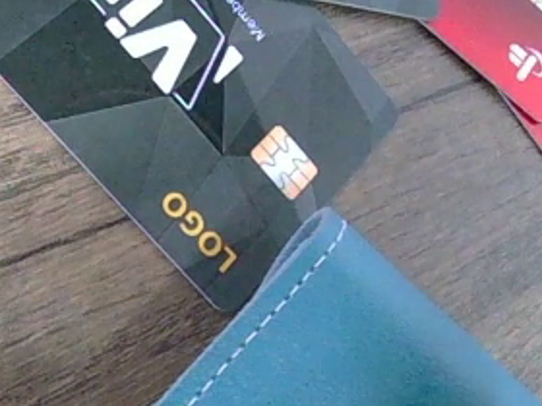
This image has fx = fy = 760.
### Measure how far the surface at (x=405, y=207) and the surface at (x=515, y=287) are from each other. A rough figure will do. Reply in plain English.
The surface at (x=405, y=207) and the surface at (x=515, y=287) sit about 3 cm from each other.

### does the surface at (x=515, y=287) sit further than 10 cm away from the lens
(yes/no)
yes

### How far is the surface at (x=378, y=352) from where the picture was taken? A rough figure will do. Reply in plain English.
The z-distance from the camera to the surface at (x=378, y=352) is 11 cm.

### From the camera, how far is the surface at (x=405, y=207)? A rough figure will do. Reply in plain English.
The z-distance from the camera to the surface at (x=405, y=207) is 14 cm.

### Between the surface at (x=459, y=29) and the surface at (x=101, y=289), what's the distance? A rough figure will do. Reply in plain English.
Measured point to point, the surface at (x=459, y=29) and the surface at (x=101, y=289) are 9 cm apart.

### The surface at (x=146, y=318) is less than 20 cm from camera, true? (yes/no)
yes

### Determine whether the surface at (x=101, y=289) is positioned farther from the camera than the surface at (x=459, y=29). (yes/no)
no

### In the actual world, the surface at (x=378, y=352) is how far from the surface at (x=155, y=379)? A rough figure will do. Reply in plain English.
The direct distance between the surface at (x=378, y=352) and the surface at (x=155, y=379) works out to 3 cm.

